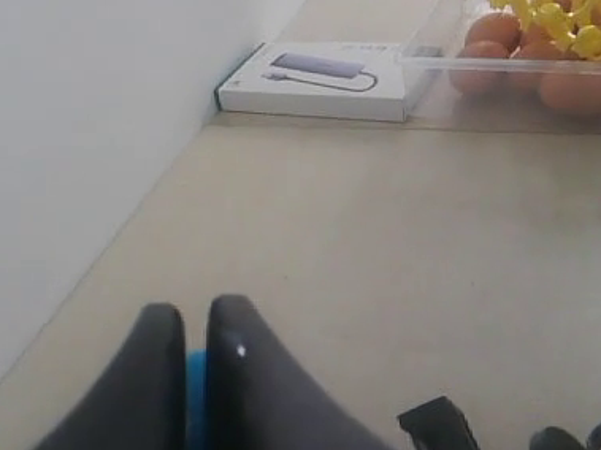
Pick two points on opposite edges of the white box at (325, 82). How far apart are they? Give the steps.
Real size ~ 15.9 cm
Edge pixels: (224, 82), (403, 82)
Apparent size = 403 - 224 = 179 px
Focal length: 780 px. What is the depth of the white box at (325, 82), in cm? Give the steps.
Depth = focal length * real size / apparent size = 780 * 15.9 / 179 = 69.3 cm
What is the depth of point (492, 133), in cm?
59.8
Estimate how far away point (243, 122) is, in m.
0.689
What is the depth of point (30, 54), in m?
0.477
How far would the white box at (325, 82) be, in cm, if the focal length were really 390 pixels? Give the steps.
Depth = focal length * real size / apparent size = 390 * 15.9 / 179 = 34.6 cm
